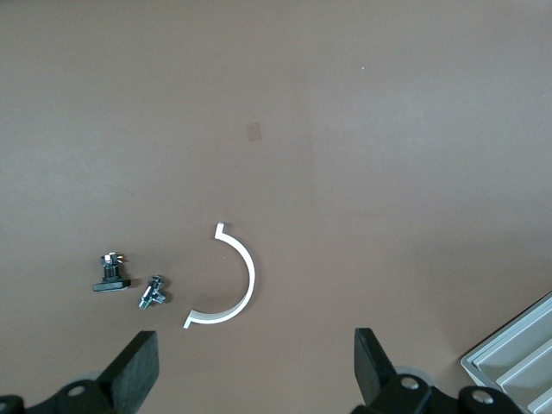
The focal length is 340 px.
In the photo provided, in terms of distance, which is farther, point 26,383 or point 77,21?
point 26,383

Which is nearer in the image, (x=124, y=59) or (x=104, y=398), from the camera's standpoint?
(x=104, y=398)

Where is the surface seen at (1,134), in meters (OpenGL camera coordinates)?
(-0.465, 0.127, -0.556)

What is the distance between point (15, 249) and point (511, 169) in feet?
2.890

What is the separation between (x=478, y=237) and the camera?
0.599 meters

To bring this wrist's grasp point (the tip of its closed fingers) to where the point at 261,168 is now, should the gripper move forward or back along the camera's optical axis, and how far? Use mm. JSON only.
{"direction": "forward", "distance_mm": 411}

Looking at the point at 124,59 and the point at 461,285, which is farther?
the point at 461,285

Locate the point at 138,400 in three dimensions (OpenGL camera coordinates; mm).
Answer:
(-54, -74, -128)

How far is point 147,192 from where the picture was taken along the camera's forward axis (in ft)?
1.882

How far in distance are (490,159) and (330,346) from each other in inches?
17.28

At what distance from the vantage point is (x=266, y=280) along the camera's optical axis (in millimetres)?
595

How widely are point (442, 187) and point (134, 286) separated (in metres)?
0.571

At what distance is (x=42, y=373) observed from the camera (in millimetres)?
599

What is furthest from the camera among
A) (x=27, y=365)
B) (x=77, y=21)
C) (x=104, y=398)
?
(x=27, y=365)

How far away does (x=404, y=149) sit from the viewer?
1.902ft

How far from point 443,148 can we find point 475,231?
0.528 ft

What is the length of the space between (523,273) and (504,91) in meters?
0.329

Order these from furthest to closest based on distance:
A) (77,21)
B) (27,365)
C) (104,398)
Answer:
(27,365), (77,21), (104,398)

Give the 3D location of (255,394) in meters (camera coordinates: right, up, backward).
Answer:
(-0.043, -0.341, -0.616)

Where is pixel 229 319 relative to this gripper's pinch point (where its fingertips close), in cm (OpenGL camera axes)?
(-7.8, -13.4, -43.6)

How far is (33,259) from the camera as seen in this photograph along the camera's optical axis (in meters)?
0.578

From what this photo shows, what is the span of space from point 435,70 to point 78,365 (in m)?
0.818

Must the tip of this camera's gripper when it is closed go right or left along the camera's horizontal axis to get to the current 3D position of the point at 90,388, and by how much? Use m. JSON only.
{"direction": "left", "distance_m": 0.050}

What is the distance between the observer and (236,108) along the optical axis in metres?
0.564

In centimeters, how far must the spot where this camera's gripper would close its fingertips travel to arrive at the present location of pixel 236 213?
42.6

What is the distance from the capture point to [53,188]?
0.568m

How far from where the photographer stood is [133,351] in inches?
5.08
